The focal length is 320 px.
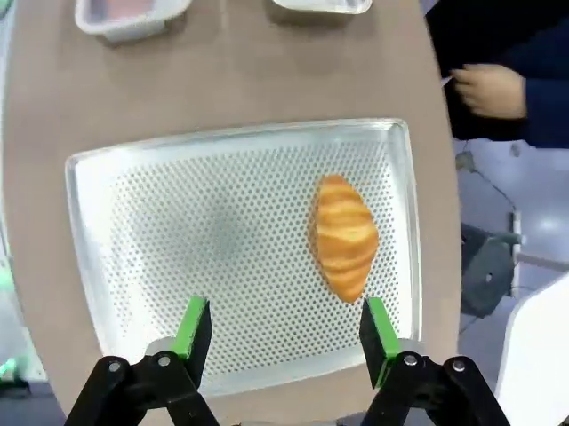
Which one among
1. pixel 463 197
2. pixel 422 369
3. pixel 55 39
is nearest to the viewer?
pixel 422 369

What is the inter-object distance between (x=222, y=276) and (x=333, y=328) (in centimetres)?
15.2

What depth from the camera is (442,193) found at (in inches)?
15.77

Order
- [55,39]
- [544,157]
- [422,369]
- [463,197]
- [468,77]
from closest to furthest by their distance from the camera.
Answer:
1. [422,369]
2. [55,39]
3. [468,77]
4. [463,197]
5. [544,157]

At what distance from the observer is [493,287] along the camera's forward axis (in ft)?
3.29

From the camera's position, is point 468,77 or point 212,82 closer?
point 212,82

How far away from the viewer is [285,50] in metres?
0.35

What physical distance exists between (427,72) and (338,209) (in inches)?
9.78

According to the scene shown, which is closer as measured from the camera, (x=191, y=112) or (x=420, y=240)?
(x=191, y=112)

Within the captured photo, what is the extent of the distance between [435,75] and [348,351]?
0.40m

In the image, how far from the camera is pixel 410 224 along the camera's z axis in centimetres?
38.9

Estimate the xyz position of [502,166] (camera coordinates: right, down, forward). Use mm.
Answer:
(1208, -295, 1489)

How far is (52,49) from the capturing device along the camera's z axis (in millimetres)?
287

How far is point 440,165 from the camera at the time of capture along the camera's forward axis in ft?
1.30

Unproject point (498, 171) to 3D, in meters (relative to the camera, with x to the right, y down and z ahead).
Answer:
(1.166, -0.262, 1.482)

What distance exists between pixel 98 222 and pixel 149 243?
66 mm

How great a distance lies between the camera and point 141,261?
0.33 metres

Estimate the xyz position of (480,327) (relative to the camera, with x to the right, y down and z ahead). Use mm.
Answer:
(1122, 619, 1543)

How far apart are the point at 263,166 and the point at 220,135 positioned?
0.190 feet

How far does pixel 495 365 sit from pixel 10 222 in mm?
2358

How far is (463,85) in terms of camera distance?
1.416ft

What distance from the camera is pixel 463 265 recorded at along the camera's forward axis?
0.98 metres
